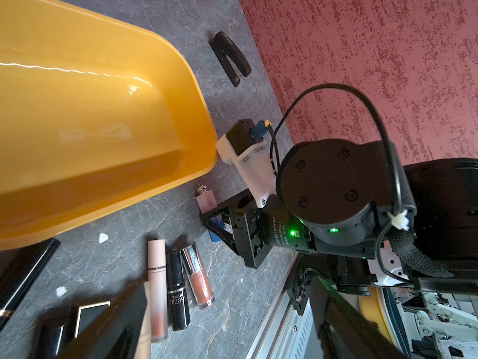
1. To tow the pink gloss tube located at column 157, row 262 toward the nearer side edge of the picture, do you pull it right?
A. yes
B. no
B
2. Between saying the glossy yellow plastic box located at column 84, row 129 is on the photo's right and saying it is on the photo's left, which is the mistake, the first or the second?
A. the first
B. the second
A
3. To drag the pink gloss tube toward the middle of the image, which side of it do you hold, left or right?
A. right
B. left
A
